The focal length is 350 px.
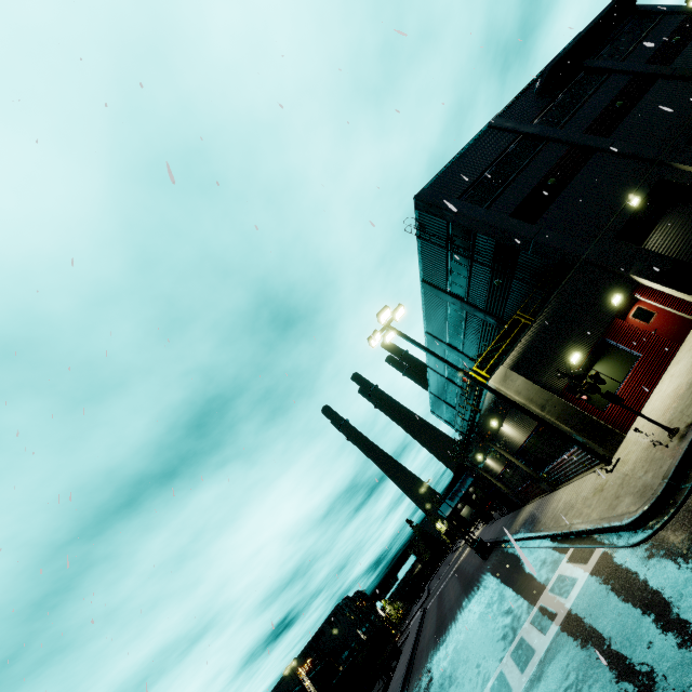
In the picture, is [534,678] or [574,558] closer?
[534,678]

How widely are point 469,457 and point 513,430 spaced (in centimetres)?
1118

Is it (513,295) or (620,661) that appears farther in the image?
(513,295)

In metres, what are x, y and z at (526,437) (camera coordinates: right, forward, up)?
(8.80, 16.92, -4.47)

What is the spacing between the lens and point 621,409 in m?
13.2

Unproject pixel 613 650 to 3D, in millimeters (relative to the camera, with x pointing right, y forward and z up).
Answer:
(4610, 5961, -5244)

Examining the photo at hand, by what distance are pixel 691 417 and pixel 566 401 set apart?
5.24 meters

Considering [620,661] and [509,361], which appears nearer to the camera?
[620,661]

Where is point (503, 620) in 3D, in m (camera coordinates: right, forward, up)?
(5.86, 12.90, -10.22)

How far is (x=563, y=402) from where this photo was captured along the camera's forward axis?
536 inches

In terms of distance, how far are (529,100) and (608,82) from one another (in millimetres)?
4804

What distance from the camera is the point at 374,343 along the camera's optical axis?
16.3 m

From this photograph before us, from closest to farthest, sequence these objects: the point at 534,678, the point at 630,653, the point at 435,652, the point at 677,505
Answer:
1. the point at 630,653
2. the point at 677,505
3. the point at 534,678
4. the point at 435,652

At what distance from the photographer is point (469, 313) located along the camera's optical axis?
26766 mm

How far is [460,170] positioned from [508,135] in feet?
14.0

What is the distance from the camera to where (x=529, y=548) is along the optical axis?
1648 centimetres

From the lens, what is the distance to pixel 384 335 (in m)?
16.9

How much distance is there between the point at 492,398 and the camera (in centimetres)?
1627

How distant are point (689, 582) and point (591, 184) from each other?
2023 cm

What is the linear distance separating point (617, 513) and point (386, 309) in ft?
33.5

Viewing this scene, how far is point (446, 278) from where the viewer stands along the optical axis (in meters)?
25.9

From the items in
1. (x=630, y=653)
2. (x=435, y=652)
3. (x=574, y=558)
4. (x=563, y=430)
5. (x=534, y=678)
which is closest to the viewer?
(x=630, y=653)

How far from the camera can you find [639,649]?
5406 mm
